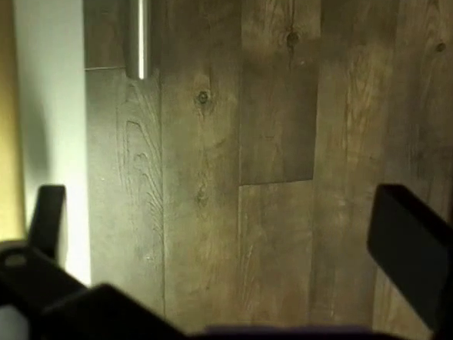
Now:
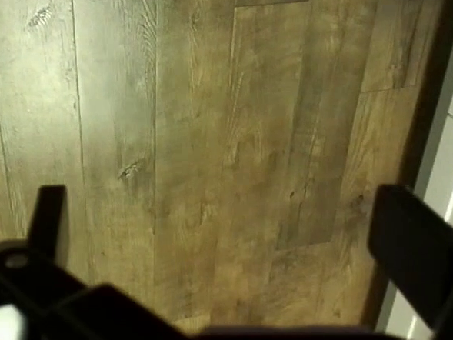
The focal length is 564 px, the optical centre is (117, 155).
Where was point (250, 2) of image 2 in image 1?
[254, 181]
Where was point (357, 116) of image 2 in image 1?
[378, 292]
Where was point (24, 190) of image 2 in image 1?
out of view
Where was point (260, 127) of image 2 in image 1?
[274, 301]
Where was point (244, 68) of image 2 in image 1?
[252, 242]
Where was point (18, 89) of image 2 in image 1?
hidden
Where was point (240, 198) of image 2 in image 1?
out of view
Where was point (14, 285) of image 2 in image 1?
on the gripper
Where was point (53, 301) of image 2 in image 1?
on the gripper
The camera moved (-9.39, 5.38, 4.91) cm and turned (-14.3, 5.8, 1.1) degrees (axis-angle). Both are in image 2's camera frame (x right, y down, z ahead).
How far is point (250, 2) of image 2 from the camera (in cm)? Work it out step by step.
In image 1: (254, 181)
Lens distortion: small
Without the rotation = (254, 181) rotated by (14.3, -5.8, -1.1) degrees = (196, 37)
Parallax in x = 196 − 250 = -54 px
Pixels from centre = 196 − 117 = 79 px
Depth = (focal length × move right − pixels from centre × move ahead) / parallax = (564 × (-9.39) − 79 × 4.91) / (-54) = (-5295.96 − 387.89) / (-54) = -5683.85 / (-54) = 105.3 cm
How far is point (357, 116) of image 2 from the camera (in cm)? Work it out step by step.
In image 1: (378, 292)
Lens distortion: small
Without the rotation = (378, 292) rotated by (14.3, -5.8, -1.1) degrees = (307, 142)
Parallax in x = 307 − 357 = -50 px
Pixels from centre = 307 − 117 = 190 px
Depth = (focal length × move right − pixels from centre × move ahead) / parallax = (564 × (-9.39) − 190 × 4.91) / (-50) = (-5295.96 − 932.9) / (-50) = -6228.86 / (-50) = 124.6 cm
